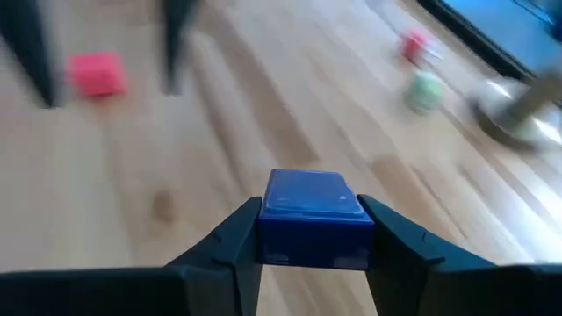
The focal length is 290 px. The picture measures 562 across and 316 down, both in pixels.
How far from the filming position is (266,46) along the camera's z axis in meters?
0.382

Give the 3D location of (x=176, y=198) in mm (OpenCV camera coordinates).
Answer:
(-99, 37, 252)

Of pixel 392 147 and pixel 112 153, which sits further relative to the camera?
pixel 392 147

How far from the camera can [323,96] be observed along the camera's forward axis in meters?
0.343

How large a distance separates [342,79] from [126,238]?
0.293 meters

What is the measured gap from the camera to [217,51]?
364mm

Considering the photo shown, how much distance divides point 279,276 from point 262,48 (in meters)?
0.284

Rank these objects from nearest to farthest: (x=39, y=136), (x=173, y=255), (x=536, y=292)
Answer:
1. (x=536, y=292)
2. (x=173, y=255)
3. (x=39, y=136)

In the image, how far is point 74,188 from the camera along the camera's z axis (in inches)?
9.71

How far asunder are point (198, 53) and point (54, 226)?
24.1cm

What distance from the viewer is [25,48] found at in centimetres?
13.5

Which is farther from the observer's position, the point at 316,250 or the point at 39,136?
the point at 39,136

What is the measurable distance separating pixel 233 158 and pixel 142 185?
0.278 ft

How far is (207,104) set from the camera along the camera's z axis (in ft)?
1.033

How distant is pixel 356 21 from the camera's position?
1.440 ft

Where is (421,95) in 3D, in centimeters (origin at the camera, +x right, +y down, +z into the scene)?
(15.6, -7.3, 33.1)

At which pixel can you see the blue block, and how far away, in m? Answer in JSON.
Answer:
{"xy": [315, 215], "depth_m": 0.086}

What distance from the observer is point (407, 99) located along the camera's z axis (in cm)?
35.7
